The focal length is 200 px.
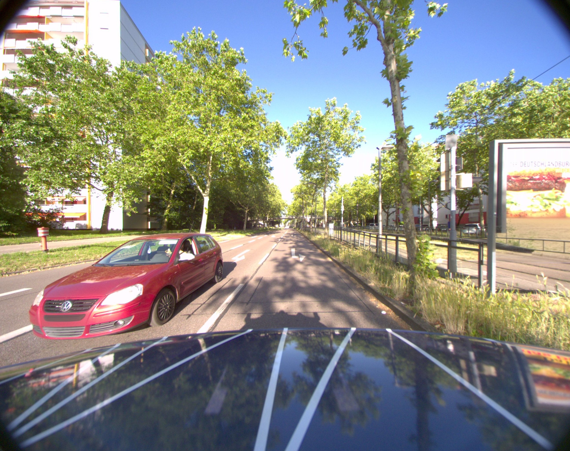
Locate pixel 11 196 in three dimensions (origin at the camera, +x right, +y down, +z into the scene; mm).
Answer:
(-18988, -2131, 13847)

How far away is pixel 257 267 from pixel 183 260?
12.8 feet

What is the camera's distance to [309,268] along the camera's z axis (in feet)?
25.5

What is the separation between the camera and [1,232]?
1319cm

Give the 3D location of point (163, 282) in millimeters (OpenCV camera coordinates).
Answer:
(-2054, 905, 3339)

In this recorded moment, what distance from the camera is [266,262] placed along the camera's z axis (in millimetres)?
9330

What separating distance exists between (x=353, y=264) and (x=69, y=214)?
4665 centimetres

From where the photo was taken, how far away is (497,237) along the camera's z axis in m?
3.22

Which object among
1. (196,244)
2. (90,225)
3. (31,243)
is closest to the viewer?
(196,244)

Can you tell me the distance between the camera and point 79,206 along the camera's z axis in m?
33.7

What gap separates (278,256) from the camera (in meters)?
11.1

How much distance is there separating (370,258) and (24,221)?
23901 mm

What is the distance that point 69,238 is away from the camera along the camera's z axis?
1613 centimetres

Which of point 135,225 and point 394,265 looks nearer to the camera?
point 394,265

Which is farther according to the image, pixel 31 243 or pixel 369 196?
pixel 369 196

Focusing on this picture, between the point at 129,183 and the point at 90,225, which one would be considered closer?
the point at 129,183

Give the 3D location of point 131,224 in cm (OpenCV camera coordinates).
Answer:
(-2856, -53, 3693)

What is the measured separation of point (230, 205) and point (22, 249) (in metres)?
41.8

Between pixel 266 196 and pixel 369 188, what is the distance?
71.4 ft

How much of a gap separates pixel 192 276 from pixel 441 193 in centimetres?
697

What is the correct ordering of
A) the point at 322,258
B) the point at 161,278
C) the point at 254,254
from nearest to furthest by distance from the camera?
1. the point at 161,278
2. the point at 322,258
3. the point at 254,254

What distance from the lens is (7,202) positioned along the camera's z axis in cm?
1332

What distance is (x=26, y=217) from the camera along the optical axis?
1449 centimetres
